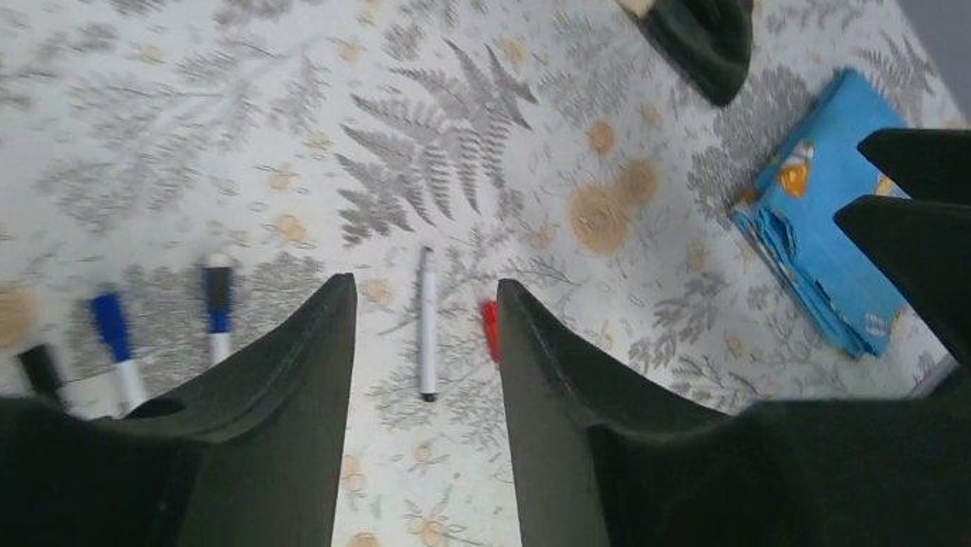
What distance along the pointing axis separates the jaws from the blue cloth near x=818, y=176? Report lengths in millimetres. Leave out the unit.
211
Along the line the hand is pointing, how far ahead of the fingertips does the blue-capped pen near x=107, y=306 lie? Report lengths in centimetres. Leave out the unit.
6.9
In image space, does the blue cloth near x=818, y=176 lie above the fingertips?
Yes
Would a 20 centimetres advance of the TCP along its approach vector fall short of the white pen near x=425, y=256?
No
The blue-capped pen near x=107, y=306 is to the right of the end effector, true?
No
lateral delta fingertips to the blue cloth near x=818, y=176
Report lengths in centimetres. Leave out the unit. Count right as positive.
+26.8
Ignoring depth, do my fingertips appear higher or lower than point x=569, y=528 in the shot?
Higher
